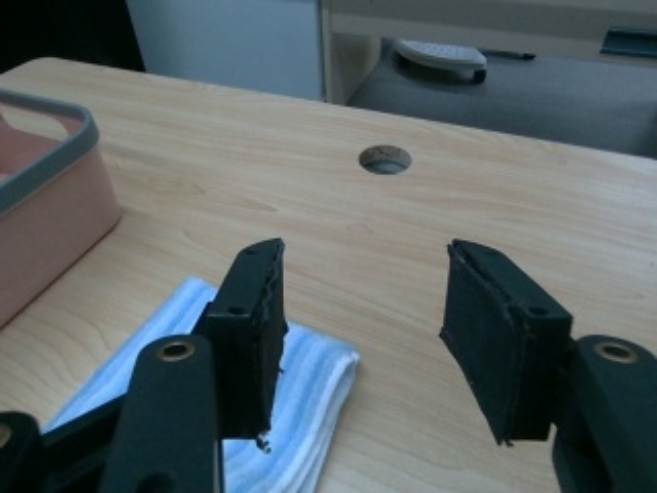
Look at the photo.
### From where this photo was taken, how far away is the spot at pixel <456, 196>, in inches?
14.7

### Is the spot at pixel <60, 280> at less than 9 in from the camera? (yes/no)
No.

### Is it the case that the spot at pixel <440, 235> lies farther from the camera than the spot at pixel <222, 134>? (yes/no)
No.

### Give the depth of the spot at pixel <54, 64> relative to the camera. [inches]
24.1

